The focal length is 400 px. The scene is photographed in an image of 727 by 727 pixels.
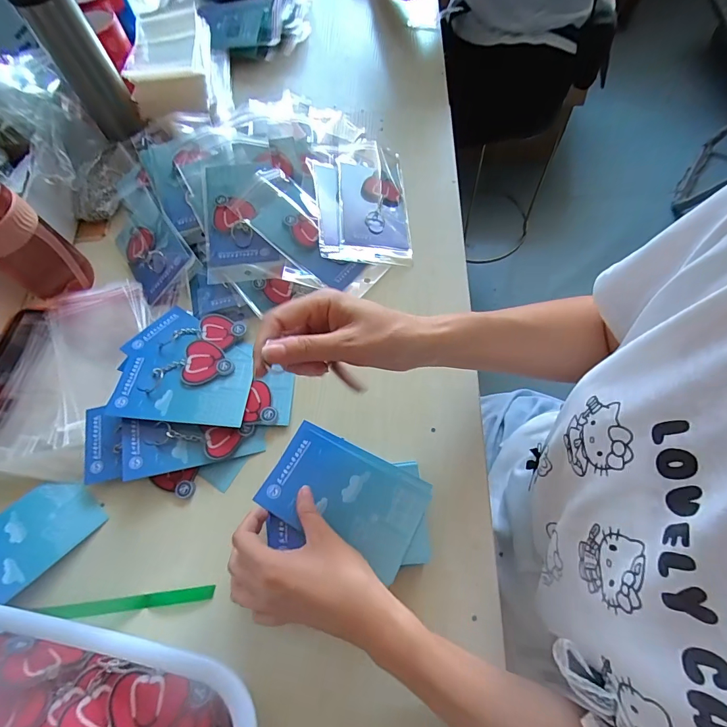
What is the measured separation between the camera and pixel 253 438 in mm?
404

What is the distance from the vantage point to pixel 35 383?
0.445 metres

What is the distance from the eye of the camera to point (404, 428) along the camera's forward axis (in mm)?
394

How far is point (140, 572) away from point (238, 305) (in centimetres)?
28.7

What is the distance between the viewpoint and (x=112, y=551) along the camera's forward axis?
0.370 metres

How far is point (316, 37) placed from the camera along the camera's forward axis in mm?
840

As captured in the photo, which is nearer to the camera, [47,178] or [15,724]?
[15,724]

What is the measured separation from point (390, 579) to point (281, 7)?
954 mm

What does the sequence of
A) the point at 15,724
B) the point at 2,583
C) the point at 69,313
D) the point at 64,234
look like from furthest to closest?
the point at 64,234, the point at 69,313, the point at 2,583, the point at 15,724

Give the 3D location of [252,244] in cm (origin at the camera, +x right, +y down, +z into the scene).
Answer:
(-13.2, -14.1, 47.4)

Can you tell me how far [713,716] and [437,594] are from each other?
18.9 centimetres

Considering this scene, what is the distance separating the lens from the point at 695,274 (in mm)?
231

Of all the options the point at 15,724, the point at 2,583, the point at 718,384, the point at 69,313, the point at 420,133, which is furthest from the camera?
the point at 420,133

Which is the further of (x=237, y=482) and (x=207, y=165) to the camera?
(x=207, y=165)

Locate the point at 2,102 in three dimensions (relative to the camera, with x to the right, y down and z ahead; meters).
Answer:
(-0.470, -0.340, 0.520)

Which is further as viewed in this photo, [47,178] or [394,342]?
[47,178]

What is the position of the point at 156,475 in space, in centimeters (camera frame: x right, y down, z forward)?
(-20.3, 11.0, 38.6)

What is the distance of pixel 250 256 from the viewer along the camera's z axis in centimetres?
47.2

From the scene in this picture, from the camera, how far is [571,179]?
1432 mm

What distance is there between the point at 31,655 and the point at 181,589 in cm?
10.5

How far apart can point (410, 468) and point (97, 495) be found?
31.2 centimetres

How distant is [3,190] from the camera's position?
41.4 cm

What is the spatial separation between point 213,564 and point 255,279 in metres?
0.302
